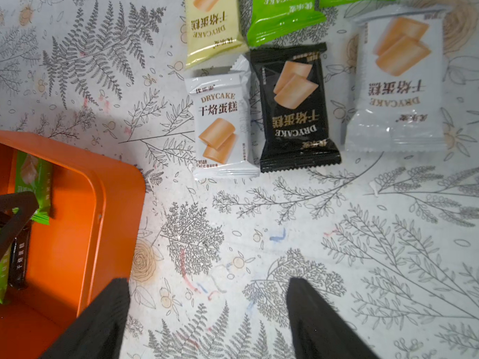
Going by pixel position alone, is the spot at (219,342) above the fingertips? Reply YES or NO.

NO

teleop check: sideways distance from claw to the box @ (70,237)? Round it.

left 15 cm

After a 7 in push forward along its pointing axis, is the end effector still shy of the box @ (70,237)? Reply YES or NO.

NO

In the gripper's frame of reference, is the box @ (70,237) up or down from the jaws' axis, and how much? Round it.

down 10 cm

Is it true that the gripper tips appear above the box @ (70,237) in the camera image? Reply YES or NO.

NO

